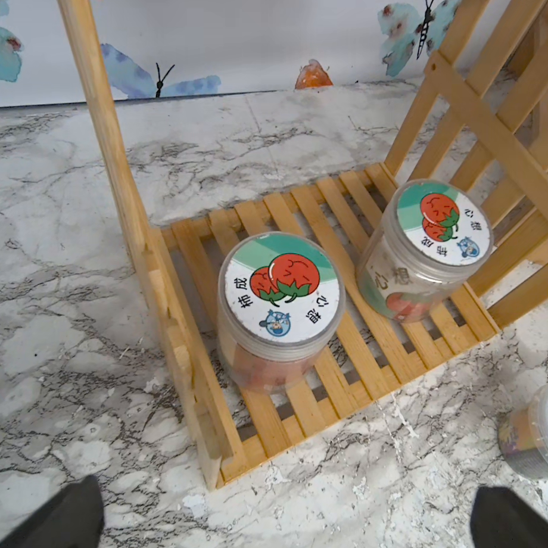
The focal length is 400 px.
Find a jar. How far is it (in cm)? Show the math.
Pixel: (282, 301)
Edges: (218, 312), (343, 312)
Apparent size = 343 − 218 = 125 px
Real size ≈ 7.9 cm
Depth = focal length × real size / apparent size = 400 × 7.9 / 125 = 25.3 cm
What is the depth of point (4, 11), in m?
0.373
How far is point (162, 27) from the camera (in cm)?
42.8
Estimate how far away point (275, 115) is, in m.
0.490
